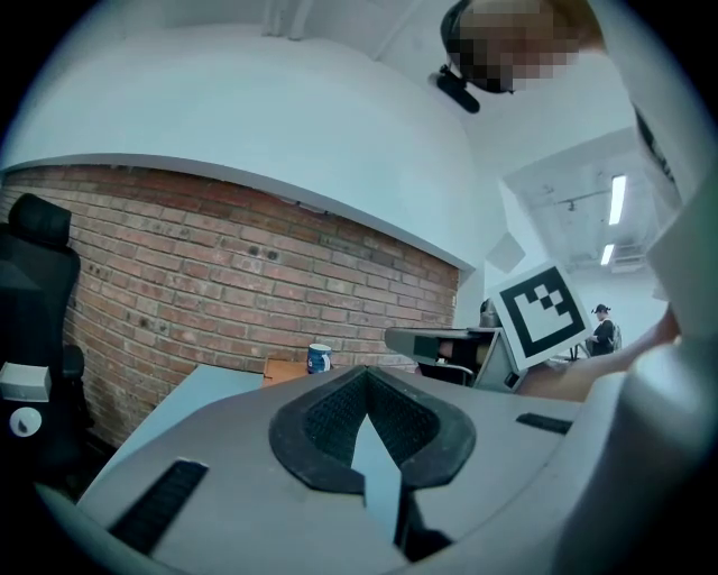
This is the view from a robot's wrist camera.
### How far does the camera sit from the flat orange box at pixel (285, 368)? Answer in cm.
48.4 cm

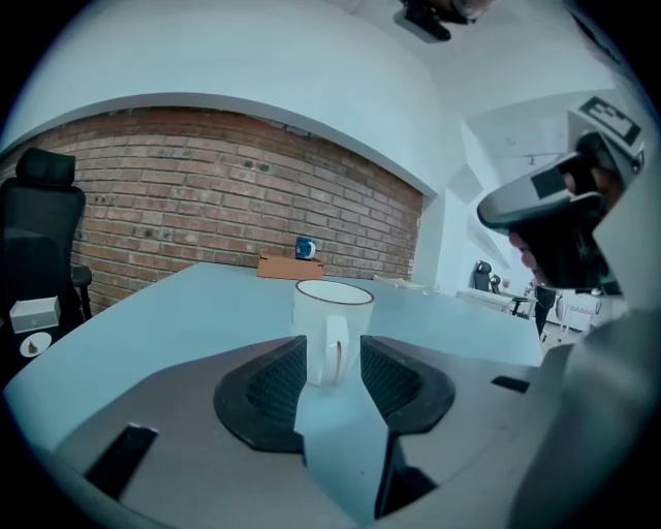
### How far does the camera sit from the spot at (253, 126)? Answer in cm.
52.2 cm

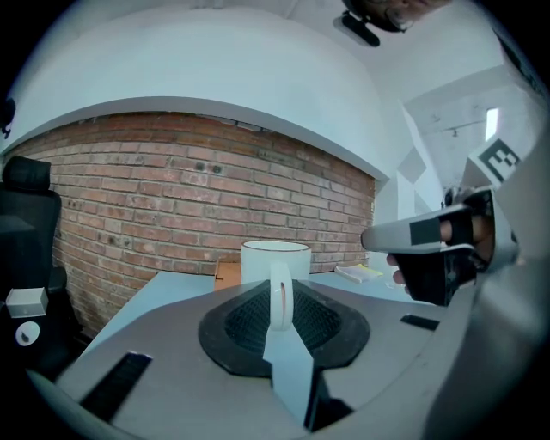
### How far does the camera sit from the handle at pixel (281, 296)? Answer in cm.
9.3 cm

